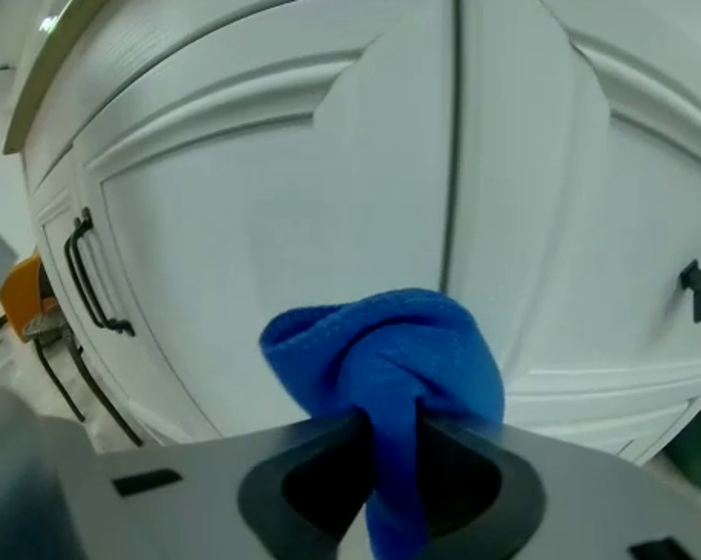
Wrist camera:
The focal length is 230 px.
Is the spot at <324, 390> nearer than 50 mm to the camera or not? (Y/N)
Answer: N
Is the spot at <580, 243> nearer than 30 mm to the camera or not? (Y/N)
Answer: N
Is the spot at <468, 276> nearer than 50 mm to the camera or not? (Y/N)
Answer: N
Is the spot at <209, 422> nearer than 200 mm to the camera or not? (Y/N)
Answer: N
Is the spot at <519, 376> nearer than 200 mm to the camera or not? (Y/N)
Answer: Y
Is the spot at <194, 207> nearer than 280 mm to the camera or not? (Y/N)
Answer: Y
